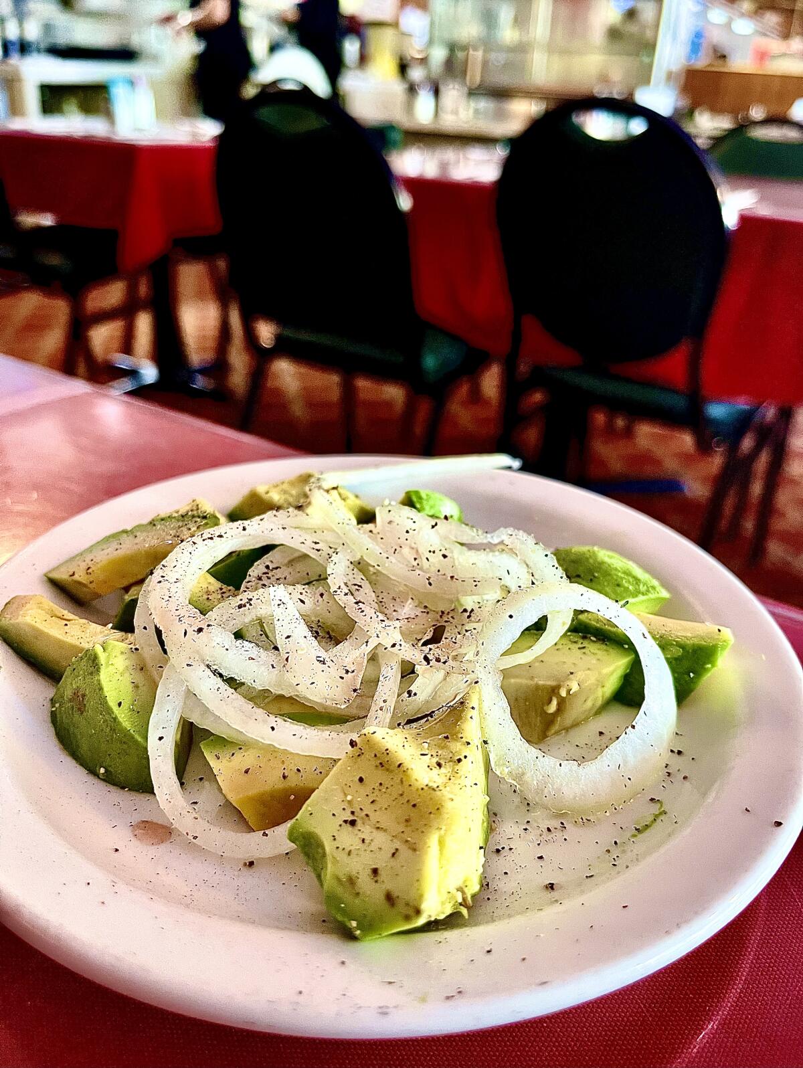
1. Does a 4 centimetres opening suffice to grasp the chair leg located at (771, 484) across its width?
Yes
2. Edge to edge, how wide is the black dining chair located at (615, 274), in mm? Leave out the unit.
394
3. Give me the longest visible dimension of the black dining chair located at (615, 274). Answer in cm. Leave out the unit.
83.7
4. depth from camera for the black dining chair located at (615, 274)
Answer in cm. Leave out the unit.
213.8
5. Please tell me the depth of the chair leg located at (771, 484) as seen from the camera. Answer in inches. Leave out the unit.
106.5
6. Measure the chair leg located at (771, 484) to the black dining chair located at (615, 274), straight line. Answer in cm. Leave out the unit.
81.6
